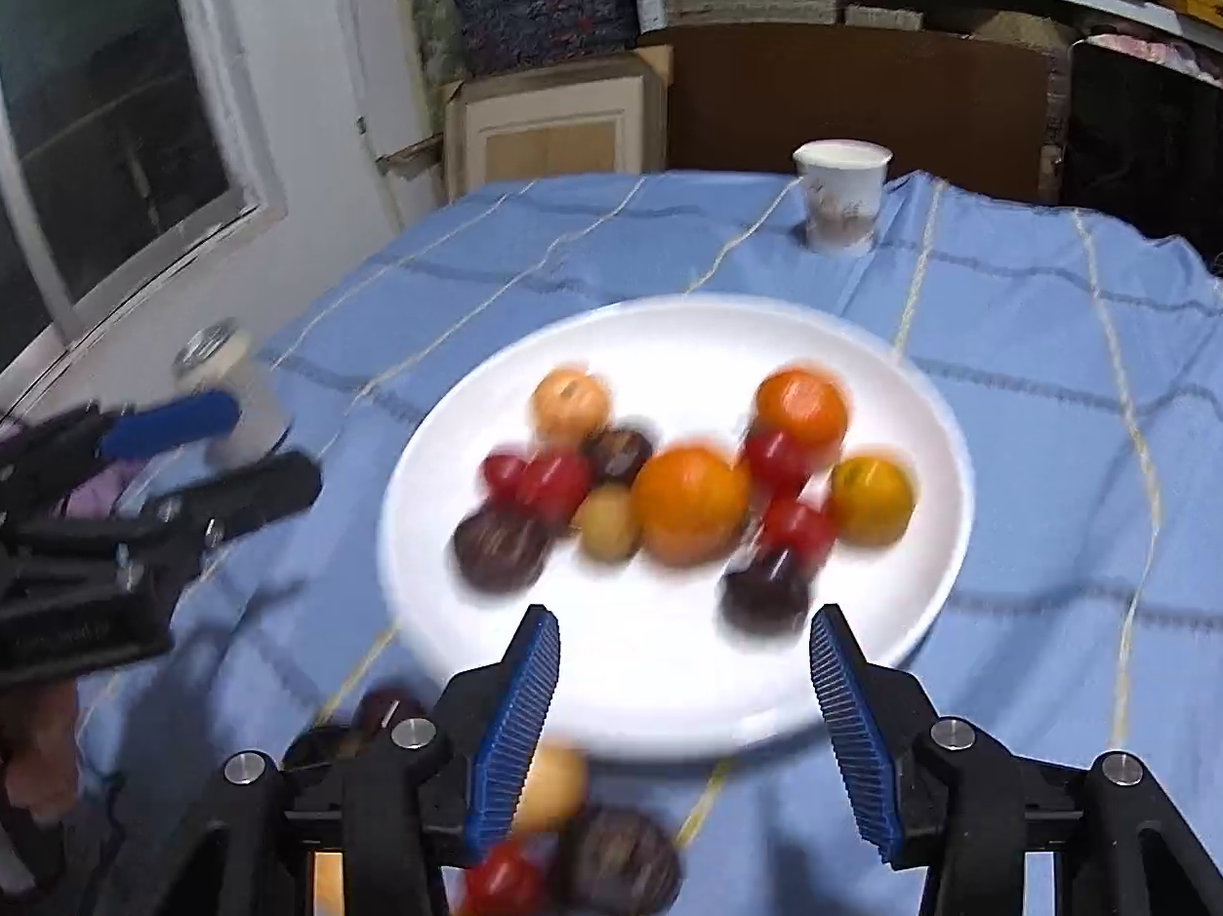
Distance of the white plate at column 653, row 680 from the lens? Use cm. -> 21.0 cm
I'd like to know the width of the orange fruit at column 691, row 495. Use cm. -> 4.5 cm
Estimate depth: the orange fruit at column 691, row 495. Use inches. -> 8.8 in
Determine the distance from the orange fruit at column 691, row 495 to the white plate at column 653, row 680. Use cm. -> 7.0 cm
